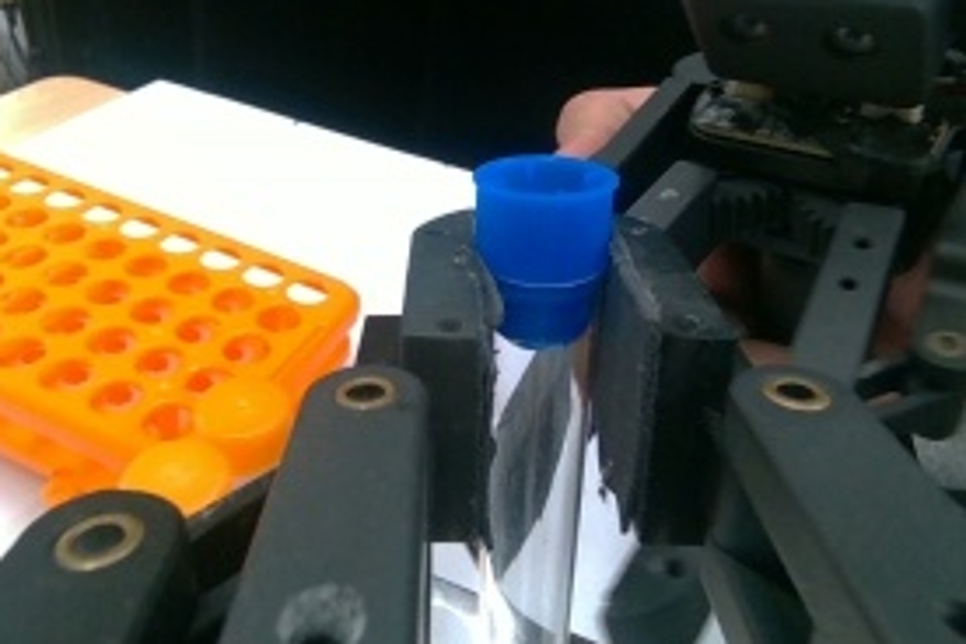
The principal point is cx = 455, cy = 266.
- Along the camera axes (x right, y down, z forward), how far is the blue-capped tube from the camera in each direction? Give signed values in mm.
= (10, 25, 100)
